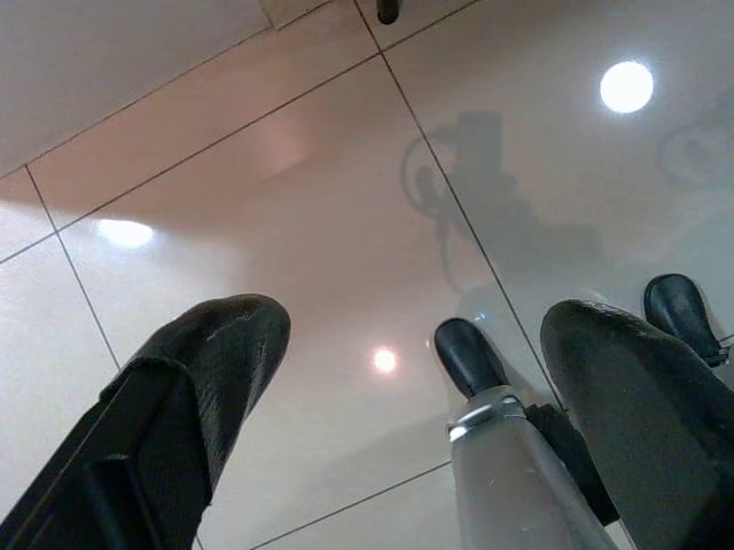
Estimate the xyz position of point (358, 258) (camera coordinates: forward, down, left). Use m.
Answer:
(0.684, -0.025, 0.020)

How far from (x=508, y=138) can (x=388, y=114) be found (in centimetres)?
17.3

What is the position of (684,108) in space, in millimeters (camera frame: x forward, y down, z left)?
(615, -222, -413)

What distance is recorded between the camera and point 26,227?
72.7 centimetres

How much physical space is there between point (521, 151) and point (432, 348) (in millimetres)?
306

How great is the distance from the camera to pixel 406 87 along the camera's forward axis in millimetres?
667

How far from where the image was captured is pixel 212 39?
662 mm

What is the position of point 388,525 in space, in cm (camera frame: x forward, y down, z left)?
(70.0, 37.5, -2.4)

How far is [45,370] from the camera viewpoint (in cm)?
73.0

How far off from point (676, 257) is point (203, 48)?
0.722 metres

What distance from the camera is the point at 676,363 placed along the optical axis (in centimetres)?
6.8

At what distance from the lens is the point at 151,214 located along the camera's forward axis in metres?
0.719

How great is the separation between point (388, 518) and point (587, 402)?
69.9 cm

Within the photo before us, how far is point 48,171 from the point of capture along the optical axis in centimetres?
72.9

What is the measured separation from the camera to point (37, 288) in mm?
727

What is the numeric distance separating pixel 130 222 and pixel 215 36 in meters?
0.306

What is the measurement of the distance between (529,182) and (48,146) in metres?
0.720

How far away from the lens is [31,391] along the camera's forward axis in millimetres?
733

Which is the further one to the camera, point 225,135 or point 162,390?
point 225,135

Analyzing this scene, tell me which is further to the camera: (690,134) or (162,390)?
(690,134)
